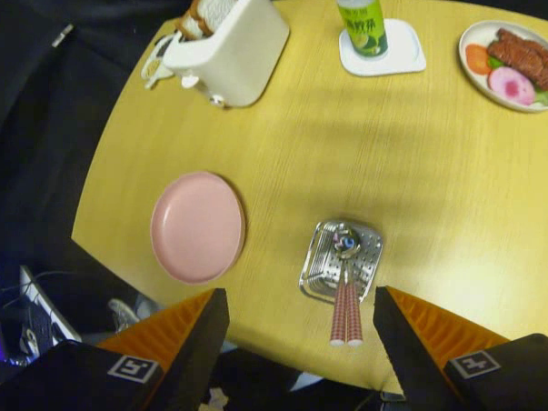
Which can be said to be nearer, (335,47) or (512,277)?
(512,277)

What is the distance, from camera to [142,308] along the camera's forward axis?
1.23 m

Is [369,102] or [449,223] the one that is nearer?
[449,223]

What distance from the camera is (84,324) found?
1.05 m

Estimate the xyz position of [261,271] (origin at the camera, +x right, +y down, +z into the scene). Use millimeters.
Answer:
(-21, 117, 450)

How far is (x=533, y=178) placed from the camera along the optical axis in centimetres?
28.8

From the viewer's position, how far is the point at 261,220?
0.47 meters

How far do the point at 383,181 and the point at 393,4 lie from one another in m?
0.42

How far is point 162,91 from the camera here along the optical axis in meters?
0.65

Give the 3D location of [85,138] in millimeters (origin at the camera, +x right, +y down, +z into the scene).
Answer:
(-754, -281, 985)

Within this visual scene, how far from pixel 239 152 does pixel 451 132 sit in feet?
1.13

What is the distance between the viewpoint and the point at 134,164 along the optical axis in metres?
0.63

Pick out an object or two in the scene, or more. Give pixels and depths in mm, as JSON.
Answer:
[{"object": "holder", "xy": [321, 262], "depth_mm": 390}, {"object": "white square coaster", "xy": [389, 55], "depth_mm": 401}, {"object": "white toaster", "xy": [234, 55], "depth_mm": 394}, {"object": "green label", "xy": [363, 16], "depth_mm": 311}, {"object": "round wooden bench", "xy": [441, 188], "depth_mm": 351}, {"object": "pink plate", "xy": [198, 226], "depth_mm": 507}]

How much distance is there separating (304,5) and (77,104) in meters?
0.92

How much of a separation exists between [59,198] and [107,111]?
44.4cm

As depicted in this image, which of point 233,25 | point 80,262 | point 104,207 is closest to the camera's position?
point 233,25

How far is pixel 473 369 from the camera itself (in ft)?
0.20

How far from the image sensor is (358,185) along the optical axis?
1.326ft
